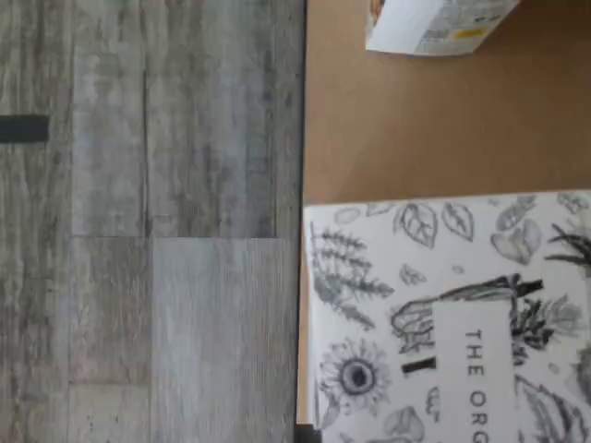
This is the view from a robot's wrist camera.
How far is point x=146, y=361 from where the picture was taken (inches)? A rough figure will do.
15 inches
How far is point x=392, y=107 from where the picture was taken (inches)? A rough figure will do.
12 inches
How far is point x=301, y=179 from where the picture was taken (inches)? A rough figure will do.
15 inches
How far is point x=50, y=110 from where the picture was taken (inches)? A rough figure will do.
15 inches
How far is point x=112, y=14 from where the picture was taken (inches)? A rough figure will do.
15 inches
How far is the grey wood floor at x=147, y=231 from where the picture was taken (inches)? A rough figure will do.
15 inches
